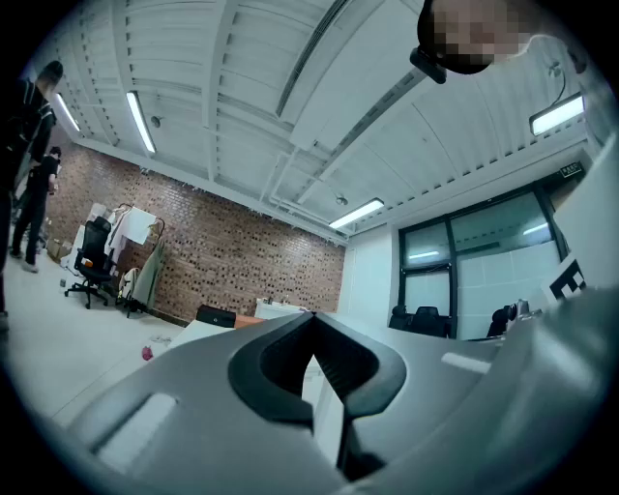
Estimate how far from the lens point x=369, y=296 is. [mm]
2451 mm
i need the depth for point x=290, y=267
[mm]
2812 mm
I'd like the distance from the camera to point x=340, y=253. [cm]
349.8 cm
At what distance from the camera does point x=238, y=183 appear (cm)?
264.6 cm
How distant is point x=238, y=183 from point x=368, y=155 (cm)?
242.6 cm
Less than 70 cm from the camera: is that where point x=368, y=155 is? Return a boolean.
False
